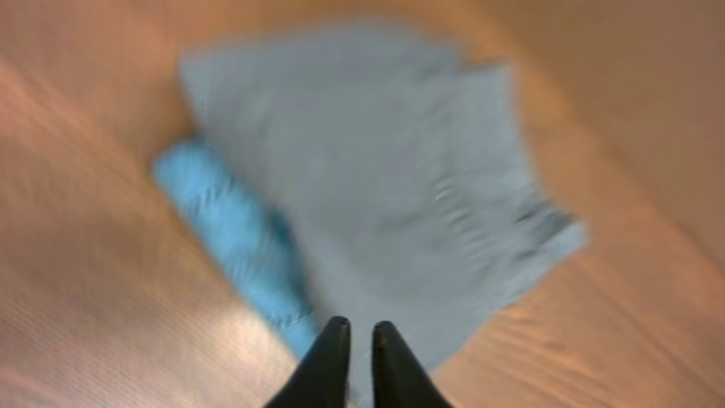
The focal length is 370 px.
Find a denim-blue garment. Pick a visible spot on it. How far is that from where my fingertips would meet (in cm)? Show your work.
Where the fingertips would meet: pixel (360, 335), depth: about 9.5 cm
Denim-blue garment: pixel (240, 230), depth: about 27.5 cm
Forward = object depth - fingertip depth = 27.5 - 9.5 = 18.0 cm
Right of the fingertips: about -9.1 cm
Down from the fingertips: about -1.5 cm
Distance = sqrt(forward^2 + right^2 + down^2) = sqrt(18.0^2 + (-9.1)^2 + (-1.5)^2) = 20.2 cm
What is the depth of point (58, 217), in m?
0.284
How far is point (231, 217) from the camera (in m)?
0.273
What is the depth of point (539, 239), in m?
0.315
